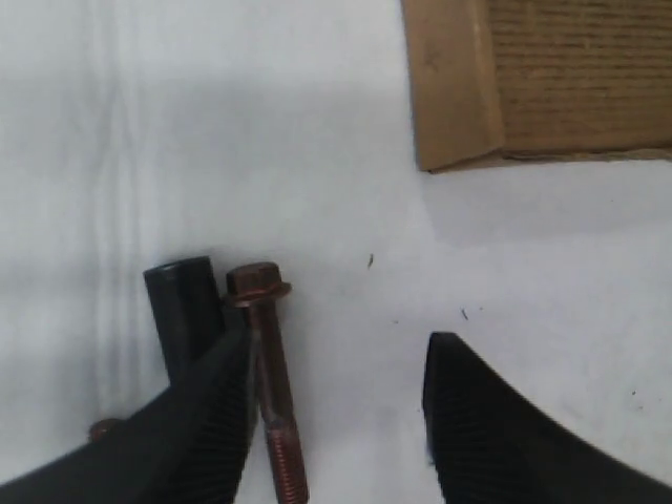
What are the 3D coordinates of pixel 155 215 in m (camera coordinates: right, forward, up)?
(-0.052, 0.149, 0.004)

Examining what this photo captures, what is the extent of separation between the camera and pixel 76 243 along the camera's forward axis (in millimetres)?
142

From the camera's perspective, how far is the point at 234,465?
0.10 metres

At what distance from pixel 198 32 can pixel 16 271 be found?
0.08 meters

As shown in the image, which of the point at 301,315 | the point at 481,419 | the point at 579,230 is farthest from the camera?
the point at 579,230

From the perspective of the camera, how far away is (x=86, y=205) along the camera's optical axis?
5.63 inches

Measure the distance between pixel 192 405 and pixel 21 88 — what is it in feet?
0.34

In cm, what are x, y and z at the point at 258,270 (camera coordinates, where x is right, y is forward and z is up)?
(-2.2, 14.5, -1.2)

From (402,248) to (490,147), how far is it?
4.9cm

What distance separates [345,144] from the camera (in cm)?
17.0

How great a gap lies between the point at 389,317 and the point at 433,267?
0.02 metres

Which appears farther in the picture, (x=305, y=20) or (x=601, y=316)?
(x=601, y=316)

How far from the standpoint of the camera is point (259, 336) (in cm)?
14.9

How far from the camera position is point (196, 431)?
0.08 metres

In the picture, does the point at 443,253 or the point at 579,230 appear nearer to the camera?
the point at 443,253

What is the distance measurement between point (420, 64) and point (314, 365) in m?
0.10

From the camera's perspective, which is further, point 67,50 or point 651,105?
point 651,105

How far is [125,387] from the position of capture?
0.477ft

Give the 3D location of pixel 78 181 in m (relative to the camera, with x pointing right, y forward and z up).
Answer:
(-0.070, 0.142, 0.013)

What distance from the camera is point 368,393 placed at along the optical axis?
0.17 m

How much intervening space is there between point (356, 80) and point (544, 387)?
0.13m

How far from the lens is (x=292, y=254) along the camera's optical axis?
16.3cm

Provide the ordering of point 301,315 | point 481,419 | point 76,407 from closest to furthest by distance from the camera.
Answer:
point 481,419 < point 76,407 < point 301,315
